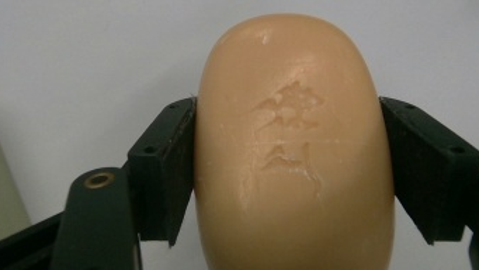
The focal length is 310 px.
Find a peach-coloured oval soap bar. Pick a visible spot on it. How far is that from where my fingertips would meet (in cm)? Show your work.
Where the fingertips would meet: at (281, 121), depth ≈ 11.4 cm
Peach-coloured oval soap bar: at (294, 175), depth ≈ 7.4 cm
Ahead = object depth - fingertip depth = 7.4 - 11.4 = -4.0 cm
Right of the fingertips ≈ 0.0 cm
Down from the fingertips ≈ 1.0 cm
Distance = sqrt(ahead^2 + right^2 + down^2) = sqrt((-4.0)^2 + 0.0^2 + 1.0^2) = 4.1 cm
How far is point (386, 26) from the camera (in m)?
0.205
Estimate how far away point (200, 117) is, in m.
0.087
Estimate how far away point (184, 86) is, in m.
0.187
